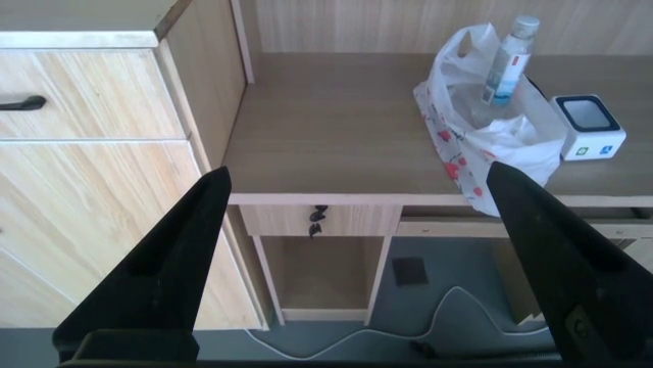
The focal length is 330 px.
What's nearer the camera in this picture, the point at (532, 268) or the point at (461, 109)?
The point at (532, 268)
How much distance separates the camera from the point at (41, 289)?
~77.1 centimeters
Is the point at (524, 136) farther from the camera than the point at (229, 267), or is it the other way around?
The point at (229, 267)
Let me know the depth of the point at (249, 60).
~67.4 centimeters
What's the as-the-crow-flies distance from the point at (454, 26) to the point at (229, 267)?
~71.6 centimeters
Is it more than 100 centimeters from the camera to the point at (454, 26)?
No
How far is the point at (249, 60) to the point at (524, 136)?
~51.6 centimeters
